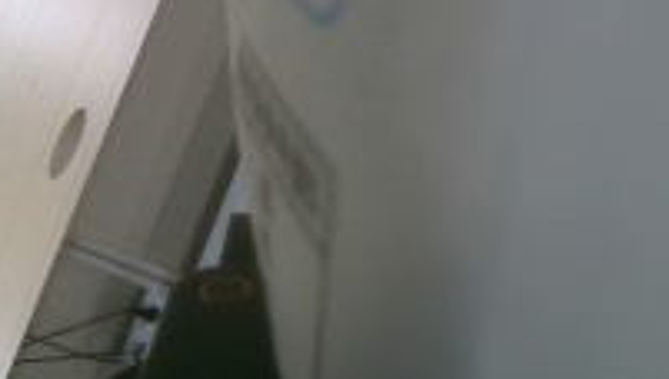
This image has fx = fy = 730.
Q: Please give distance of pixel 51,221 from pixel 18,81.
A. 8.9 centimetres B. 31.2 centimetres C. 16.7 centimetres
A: C
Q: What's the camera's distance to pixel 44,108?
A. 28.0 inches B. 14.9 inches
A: B
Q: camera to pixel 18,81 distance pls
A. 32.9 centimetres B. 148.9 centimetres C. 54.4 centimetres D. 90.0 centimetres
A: A
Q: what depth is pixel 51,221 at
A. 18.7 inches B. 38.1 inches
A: A
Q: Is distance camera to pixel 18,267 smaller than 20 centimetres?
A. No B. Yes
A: A
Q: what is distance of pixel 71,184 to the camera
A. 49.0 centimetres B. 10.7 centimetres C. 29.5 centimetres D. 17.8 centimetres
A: A
